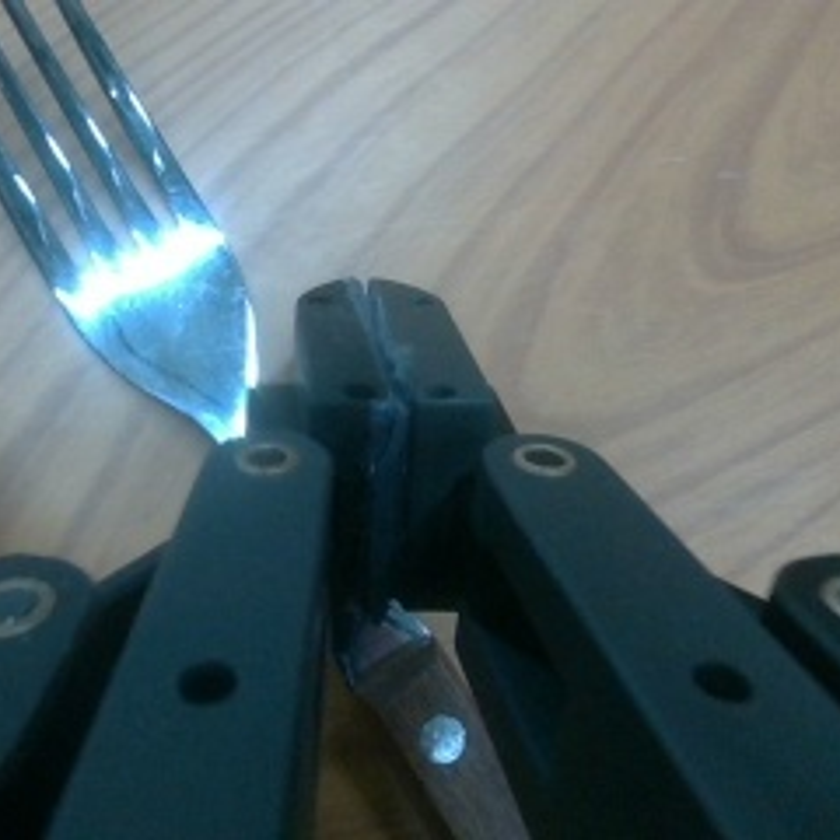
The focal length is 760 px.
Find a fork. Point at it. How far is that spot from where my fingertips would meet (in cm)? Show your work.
Where the fingertips would meet: at (345, 387), depth ~ 10.8 cm
Fork: at (145, 278), depth ~ 10.5 cm
Ahead = object depth - fingertip depth = 10.5 - 10.8 = -0.3 cm
Right of the fingertips ~ -2.8 cm
Down from the fingertips ~ -1.5 cm
Distance = sqrt(ahead**2 + right**2 + down**2) = sqrt((-0.3)**2 + (-2.8)**2 + (-1.5)**2) = 3.2 cm
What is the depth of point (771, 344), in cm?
12.0
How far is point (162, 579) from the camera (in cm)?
6.3
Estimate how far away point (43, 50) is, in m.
0.104
